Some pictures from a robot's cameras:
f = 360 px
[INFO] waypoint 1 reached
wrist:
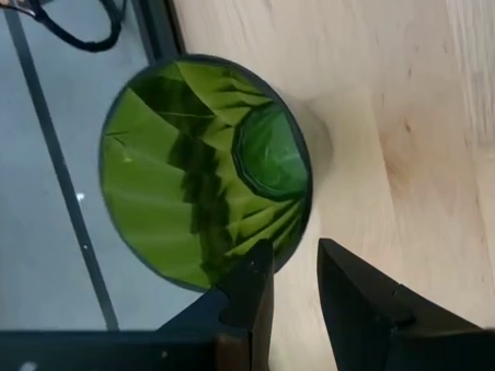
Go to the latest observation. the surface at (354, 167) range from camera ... 20.6 cm
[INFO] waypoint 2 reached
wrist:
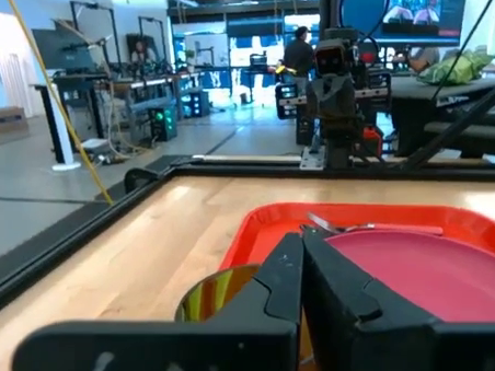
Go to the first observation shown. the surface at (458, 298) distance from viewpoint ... 19.7 cm
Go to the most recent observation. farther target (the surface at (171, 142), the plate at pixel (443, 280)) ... the surface at (171, 142)
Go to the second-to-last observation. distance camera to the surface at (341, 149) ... 20.7 cm
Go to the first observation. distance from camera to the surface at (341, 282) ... 8.3 cm
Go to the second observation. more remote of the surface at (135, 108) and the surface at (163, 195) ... the surface at (135, 108)
